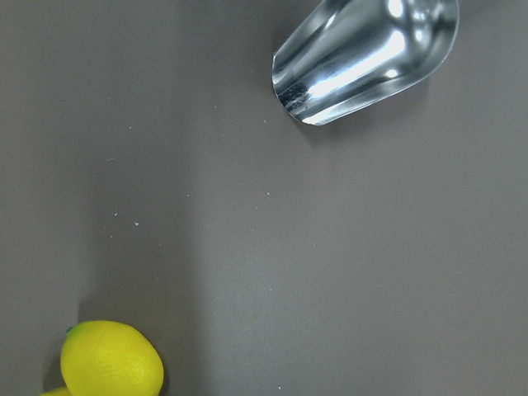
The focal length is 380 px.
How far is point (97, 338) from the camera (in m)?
0.299
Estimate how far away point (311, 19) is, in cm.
29.9
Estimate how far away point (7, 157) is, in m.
0.326
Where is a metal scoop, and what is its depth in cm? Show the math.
Location: (356, 53)
Opposite edges: (273, 62), (441, 62)
Span in the image = 441 - 273 = 168 px
Physical span ~ 13.0 cm
Depth = focal length * physical span / span in the image = 380 * 13.0 / 168 = 29.4 cm
